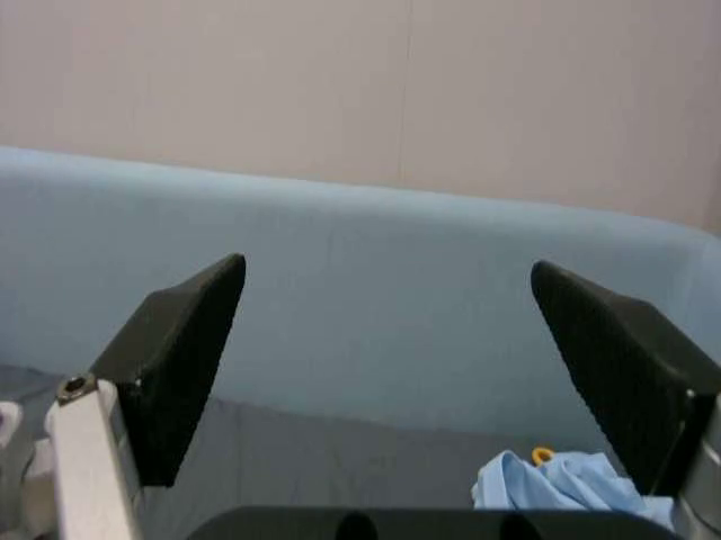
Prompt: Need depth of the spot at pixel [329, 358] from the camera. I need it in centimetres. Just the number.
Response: 72.4

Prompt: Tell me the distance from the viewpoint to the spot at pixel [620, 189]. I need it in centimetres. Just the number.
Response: 79.2

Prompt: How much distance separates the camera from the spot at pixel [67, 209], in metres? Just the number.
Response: 0.724

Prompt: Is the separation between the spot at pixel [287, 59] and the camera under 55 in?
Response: yes

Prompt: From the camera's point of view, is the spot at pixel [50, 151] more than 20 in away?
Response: yes

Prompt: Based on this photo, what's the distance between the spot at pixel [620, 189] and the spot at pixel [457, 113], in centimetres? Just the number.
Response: 37.8

